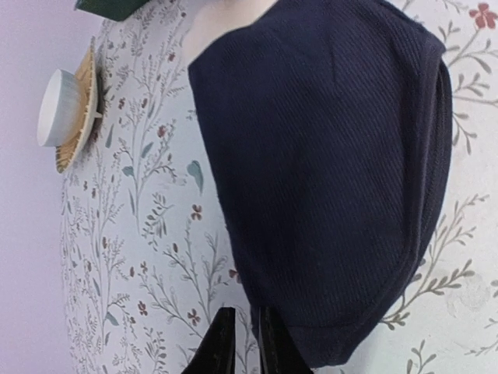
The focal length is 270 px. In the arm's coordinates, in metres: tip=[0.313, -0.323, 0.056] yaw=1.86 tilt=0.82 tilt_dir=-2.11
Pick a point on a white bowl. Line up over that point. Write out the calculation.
White bowl: pixel (64, 93)
Where the gripper would land: (296, 291)
Error right in the image: about -0.293 m
Error up in the image: about 0.194 m
Image right, in the arm's axes = (cos(yaw), sin(yaw)) = (cos(1.86), sin(1.86)) = (-0.285, 0.958)
Image up, in the arm's axes = (-sin(yaw), cos(yaw)) = (-0.958, -0.285)
Move = error right * image right + error up * image up = -0.293 * (-0.285, 0.958) + 0.194 * (-0.958, -0.285) = (-0.102, -0.336) m
Goal = tip + move = (0.313, -0.323) + (-0.102, -0.336) = (0.211, -0.659) m
Distance to move = sqrt((-0.102)^2 + (-0.336)^2) = 0.351 m
Lined up before moving (within 0.02 m)? 0.351 >= 0.02, so no
